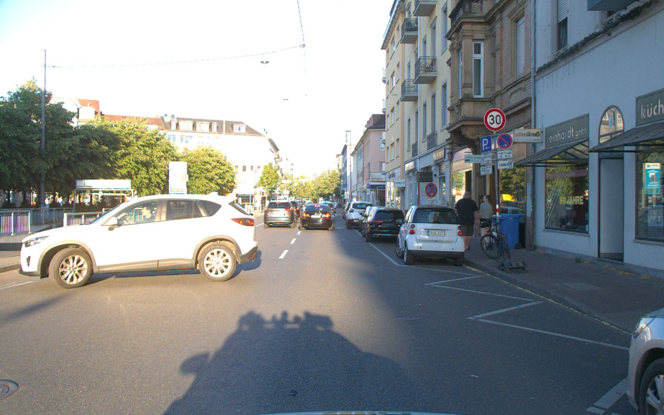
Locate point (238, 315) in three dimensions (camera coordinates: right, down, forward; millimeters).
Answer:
(-1375, 1475, 7745)

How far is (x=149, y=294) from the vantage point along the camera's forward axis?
9.85 m

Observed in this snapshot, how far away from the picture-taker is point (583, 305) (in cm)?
878

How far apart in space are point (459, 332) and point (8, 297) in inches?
307

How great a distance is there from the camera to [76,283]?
10253mm

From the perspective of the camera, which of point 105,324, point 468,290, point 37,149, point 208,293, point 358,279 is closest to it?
point 105,324

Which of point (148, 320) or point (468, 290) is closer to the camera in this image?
point (148, 320)

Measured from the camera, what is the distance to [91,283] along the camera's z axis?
1048 cm

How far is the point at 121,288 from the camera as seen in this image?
34.0ft

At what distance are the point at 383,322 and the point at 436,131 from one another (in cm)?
2578

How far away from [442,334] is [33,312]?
5.92 m

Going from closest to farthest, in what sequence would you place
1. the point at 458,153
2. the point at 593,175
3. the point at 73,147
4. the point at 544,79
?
the point at 593,175, the point at 544,79, the point at 458,153, the point at 73,147

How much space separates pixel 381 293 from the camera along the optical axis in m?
9.92

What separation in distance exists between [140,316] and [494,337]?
4711mm

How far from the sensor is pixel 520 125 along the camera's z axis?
18.4 metres

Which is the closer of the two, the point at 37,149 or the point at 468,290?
the point at 468,290

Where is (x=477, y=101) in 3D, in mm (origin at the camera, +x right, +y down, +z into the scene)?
(5452, -3816, 21722)

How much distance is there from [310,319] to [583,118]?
1002 centimetres

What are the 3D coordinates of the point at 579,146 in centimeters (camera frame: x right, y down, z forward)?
(685, -155, 1585)

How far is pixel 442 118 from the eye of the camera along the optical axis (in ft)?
101

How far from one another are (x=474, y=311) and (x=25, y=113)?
35.4 meters

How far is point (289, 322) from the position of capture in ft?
24.5

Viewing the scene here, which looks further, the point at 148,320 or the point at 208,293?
the point at 208,293
